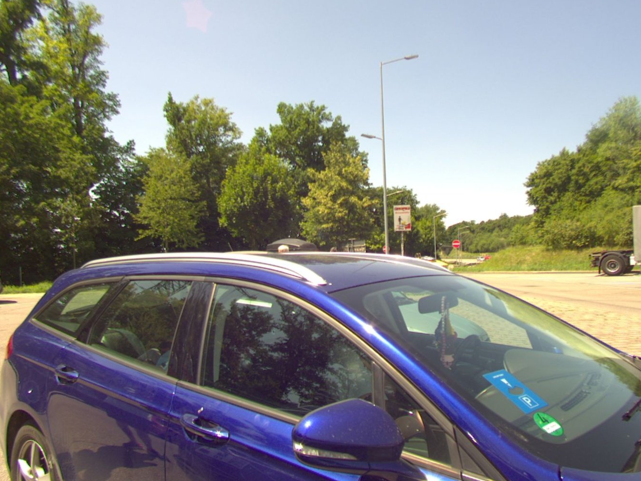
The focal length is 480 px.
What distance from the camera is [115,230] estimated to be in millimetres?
37044

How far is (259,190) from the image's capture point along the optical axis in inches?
1355

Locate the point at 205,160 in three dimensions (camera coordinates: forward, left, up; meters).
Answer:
(46.92, 11.32, 7.65)

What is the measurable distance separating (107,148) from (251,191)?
12304mm

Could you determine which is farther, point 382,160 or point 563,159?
point 563,159

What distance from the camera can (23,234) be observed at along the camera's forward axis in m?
28.4

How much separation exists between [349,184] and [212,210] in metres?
25.4

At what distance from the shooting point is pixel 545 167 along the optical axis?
155 feet

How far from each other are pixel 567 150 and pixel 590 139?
4.13 meters

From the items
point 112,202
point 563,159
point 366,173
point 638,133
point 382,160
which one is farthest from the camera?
point 563,159

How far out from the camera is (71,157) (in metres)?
29.5

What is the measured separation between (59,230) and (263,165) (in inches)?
582

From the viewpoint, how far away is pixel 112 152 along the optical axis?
140 feet

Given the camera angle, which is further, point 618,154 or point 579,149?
point 579,149

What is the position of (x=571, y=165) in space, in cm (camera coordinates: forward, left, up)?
(4755, -2463, 716)

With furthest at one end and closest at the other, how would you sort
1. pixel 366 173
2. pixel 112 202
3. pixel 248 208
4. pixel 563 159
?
1. pixel 563 159
2. pixel 112 202
3. pixel 248 208
4. pixel 366 173

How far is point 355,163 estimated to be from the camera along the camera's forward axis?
24597 millimetres

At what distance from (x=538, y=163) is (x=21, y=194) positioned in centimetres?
4825

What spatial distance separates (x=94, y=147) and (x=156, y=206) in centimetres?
740

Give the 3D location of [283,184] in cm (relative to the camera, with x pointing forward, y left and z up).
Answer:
(3483, 274, 394)

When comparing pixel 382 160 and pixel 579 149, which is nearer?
pixel 382 160

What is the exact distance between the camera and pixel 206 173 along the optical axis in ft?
165

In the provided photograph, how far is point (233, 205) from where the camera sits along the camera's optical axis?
113 feet
